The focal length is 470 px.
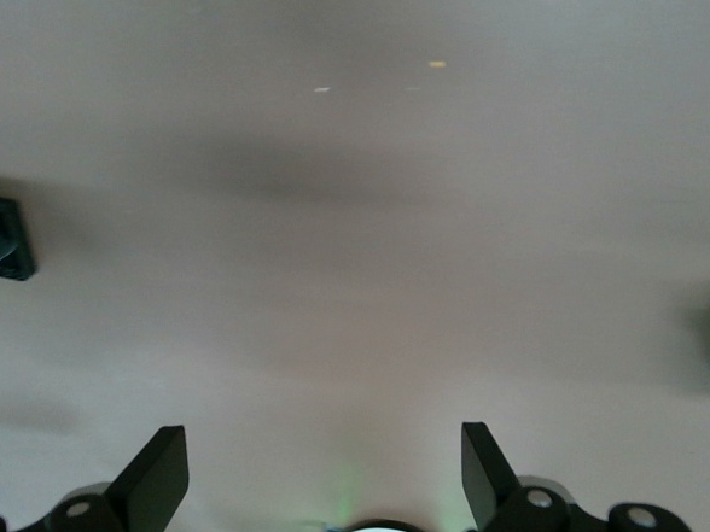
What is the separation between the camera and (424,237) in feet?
1.243

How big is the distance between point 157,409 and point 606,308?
49.5 cm

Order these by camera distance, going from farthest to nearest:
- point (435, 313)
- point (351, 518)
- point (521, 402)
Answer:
point (351, 518) → point (521, 402) → point (435, 313)

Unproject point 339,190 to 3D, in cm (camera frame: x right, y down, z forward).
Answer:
(-1.2, -6.0, 36.8)

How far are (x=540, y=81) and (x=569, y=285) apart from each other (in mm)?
167

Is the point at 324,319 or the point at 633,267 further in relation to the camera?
the point at 324,319

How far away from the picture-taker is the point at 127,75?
344 millimetres

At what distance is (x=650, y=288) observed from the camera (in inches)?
14.73

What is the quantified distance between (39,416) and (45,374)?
0.307 feet

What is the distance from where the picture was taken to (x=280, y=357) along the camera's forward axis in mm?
477

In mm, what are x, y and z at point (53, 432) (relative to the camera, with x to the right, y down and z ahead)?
(-401, 222, 617)

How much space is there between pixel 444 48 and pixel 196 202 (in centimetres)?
23.0

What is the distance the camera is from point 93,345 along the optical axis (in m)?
0.511

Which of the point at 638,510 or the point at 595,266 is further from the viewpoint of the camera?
the point at 595,266

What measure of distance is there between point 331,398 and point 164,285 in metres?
0.206

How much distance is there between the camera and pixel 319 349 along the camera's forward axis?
0.462m

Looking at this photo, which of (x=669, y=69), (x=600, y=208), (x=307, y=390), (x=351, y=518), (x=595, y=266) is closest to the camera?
(x=669, y=69)

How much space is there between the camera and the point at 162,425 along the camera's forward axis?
0.571 m

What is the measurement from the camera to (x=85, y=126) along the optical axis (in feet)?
1.217

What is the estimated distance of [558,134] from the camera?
0.321 m

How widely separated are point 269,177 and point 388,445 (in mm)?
332

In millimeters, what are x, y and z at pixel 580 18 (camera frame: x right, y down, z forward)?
(138, -152, 283)
